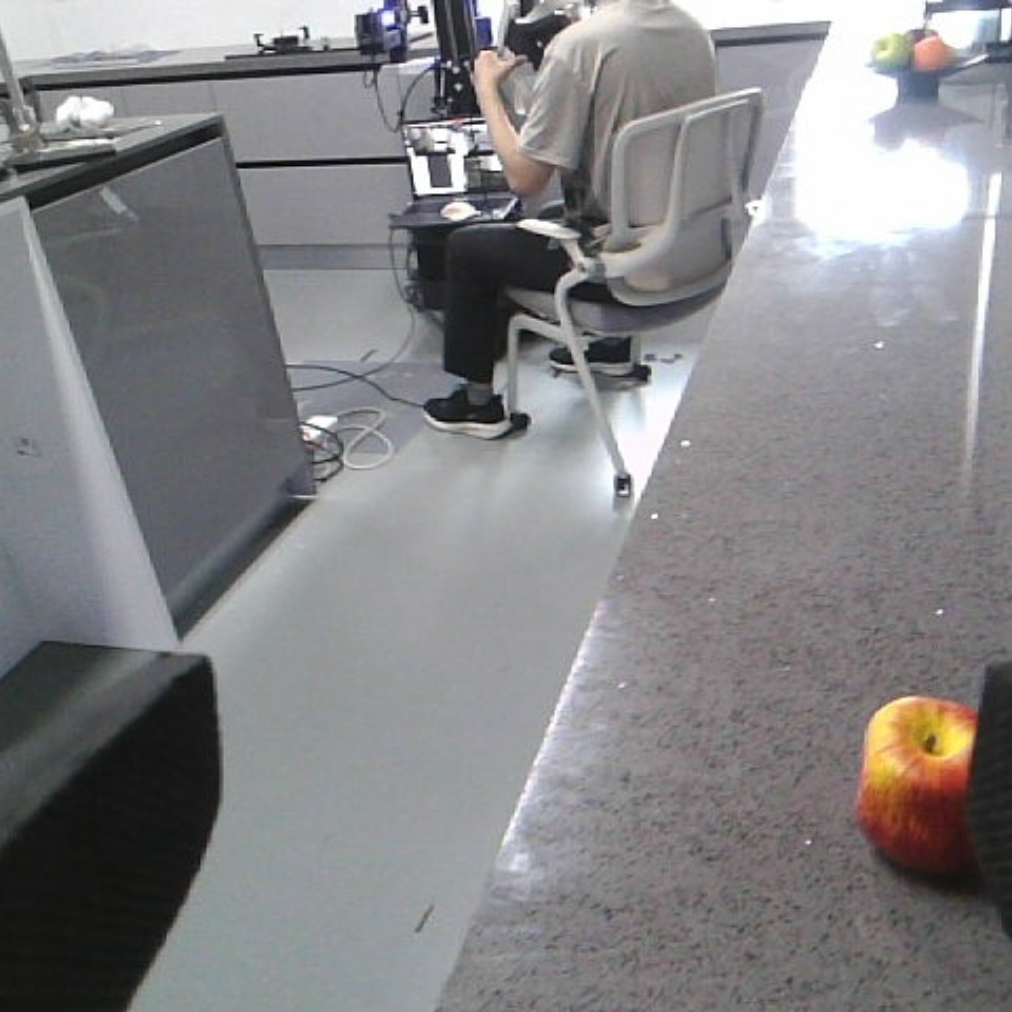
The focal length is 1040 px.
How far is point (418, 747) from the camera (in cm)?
181.4
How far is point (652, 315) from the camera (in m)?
2.45
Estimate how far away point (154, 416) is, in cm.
206.3
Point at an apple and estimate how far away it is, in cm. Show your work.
Position in the image: (918, 736)
Opposite edges: (915, 869), (918, 696)
Span in the image = √((918 - 915)² + (869 - 696)²) = 173 px
True span ≈ 7.5 cm
Distance = focal length × true span / span in the image = 1040 × 7.5 / 173 = 45.1 cm
